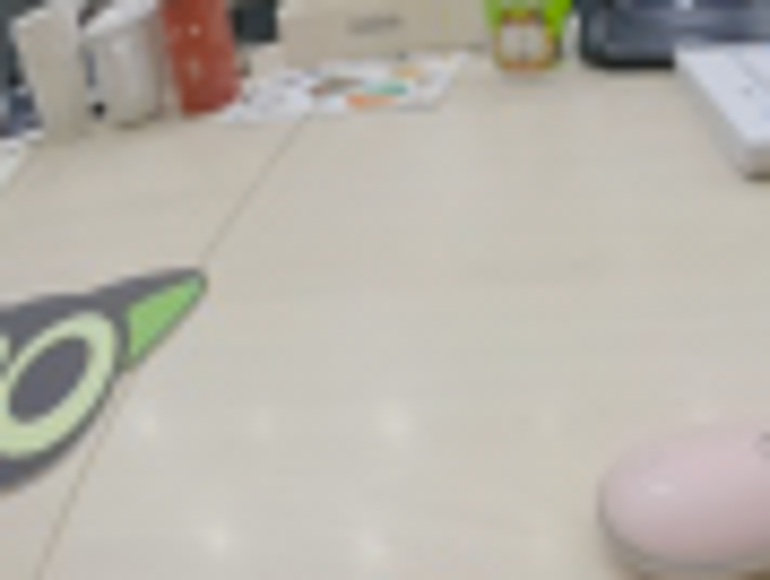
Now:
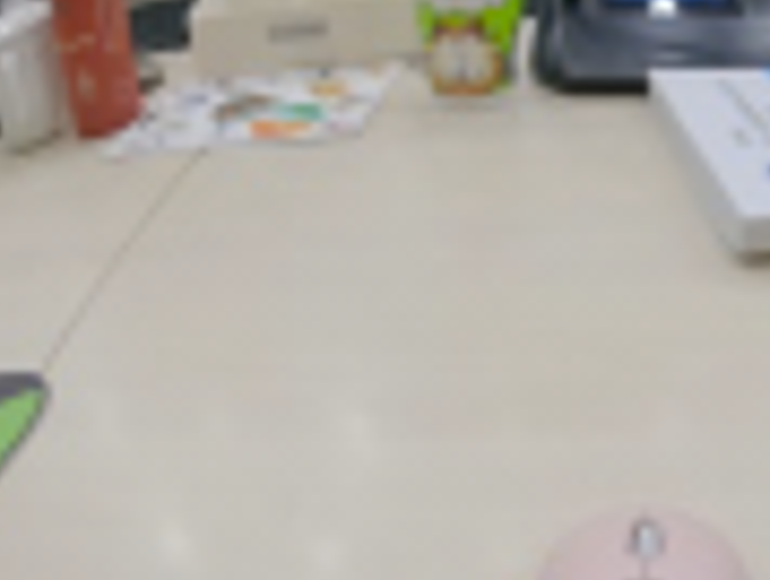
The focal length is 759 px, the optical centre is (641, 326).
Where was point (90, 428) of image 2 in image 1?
[250, 300]
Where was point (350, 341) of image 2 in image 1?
[458, 234]
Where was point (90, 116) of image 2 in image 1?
[196, 95]
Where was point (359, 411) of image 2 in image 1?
[471, 274]
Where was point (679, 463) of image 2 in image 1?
[704, 297]
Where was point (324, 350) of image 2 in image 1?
[439, 240]
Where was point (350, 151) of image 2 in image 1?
[435, 115]
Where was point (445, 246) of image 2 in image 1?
[523, 174]
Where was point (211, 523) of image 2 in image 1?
[364, 346]
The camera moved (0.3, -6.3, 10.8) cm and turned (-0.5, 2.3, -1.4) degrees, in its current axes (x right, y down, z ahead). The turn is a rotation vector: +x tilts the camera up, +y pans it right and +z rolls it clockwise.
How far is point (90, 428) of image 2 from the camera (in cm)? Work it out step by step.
In image 1: (250, 300)
Lens distortion: too large to triangulate
Depth by eye ≈ 24.1 cm
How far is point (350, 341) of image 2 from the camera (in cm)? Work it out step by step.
In image 1: (458, 234)
Lens distortion: too large to triangulate
Depth by eye ≈ 29.4 cm
